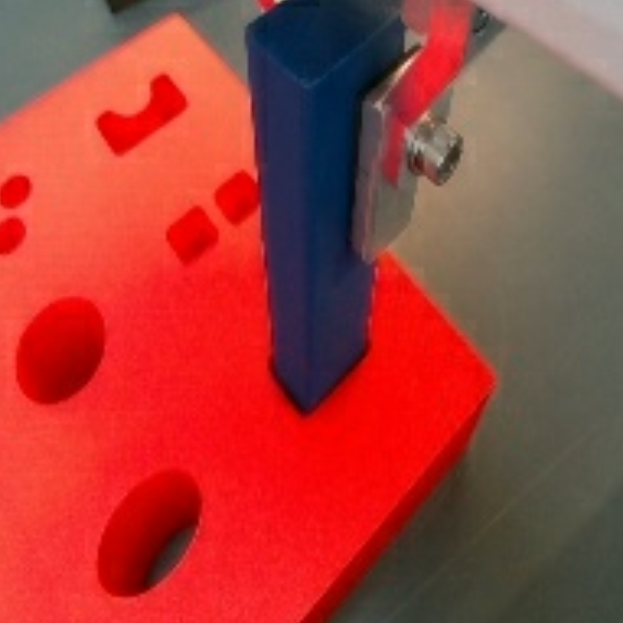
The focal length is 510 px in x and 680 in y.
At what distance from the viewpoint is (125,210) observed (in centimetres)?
22.5

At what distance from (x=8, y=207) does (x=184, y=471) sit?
13.8 centimetres

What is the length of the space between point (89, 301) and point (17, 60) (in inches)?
8.95

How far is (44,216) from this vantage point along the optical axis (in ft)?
0.740

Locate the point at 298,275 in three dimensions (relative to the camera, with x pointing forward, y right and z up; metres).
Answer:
(0.144, -0.004, 0.008)

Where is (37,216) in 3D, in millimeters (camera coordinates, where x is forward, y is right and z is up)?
(226, -122, 32)

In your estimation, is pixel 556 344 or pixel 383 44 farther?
pixel 556 344

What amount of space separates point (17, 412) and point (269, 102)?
136 mm

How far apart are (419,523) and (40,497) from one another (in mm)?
144

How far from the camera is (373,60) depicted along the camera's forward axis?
0.113 meters

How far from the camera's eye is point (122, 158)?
238 mm

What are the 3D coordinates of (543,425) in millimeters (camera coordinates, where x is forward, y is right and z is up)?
(228, 104, -38)

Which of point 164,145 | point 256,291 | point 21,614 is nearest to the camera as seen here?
point 21,614

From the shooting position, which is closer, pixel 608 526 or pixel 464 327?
pixel 608 526

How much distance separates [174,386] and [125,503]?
3.5cm

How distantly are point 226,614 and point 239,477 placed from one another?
0.032m

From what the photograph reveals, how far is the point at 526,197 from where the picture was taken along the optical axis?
0.282 metres

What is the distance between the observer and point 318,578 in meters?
0.160

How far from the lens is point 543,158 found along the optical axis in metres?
0.293

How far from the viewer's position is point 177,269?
211 millimetres

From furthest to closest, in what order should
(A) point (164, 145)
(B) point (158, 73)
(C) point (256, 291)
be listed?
1. (B) point (158, 73)
2. (A) point (164, 145)
3. (C) point (256, 291)

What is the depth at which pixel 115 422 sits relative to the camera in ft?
0.605

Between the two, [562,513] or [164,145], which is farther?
[164,145]
